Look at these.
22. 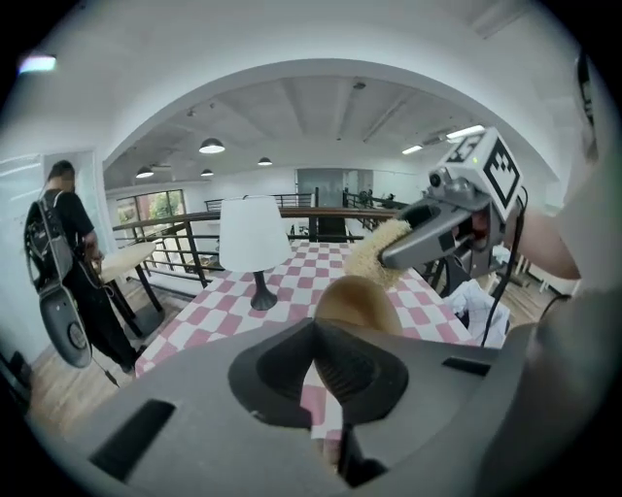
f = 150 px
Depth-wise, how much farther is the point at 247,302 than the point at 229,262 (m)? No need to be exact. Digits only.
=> 0.16
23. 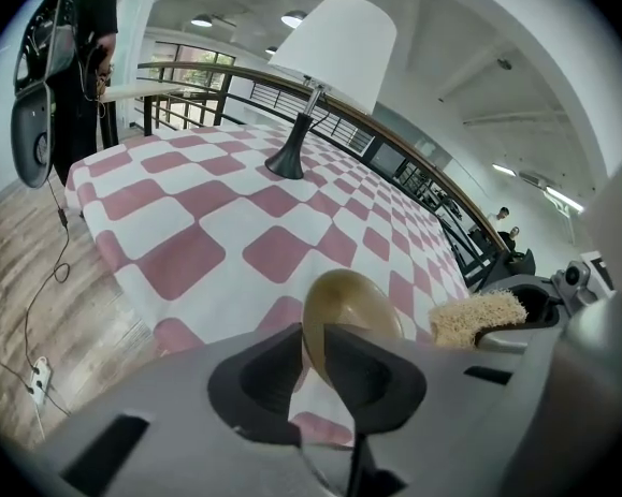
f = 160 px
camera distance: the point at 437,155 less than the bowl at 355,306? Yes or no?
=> No.
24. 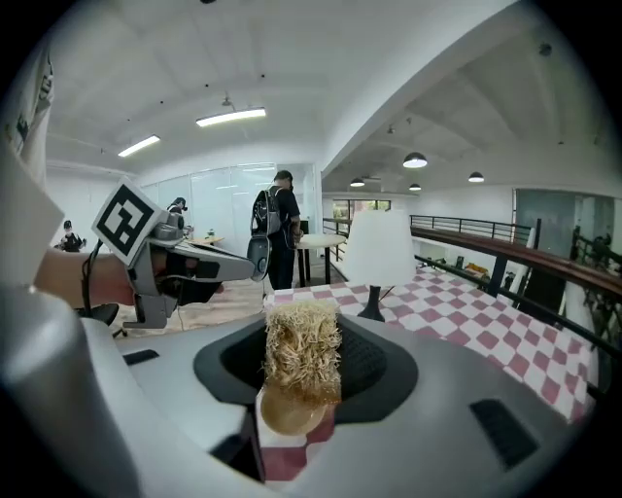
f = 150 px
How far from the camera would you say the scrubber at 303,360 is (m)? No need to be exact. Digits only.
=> 0.07
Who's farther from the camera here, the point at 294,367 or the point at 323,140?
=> point at 323,140
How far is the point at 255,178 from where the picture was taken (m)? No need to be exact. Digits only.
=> 3.16
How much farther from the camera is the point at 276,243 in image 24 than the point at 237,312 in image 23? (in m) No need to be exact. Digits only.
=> 1.30
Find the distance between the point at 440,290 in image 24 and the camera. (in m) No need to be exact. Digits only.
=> 0.55
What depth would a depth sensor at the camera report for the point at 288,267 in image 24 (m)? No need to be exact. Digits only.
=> 1.53
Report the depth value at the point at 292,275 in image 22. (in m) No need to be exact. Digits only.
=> 0.66
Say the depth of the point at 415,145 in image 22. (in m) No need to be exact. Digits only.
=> 4.47
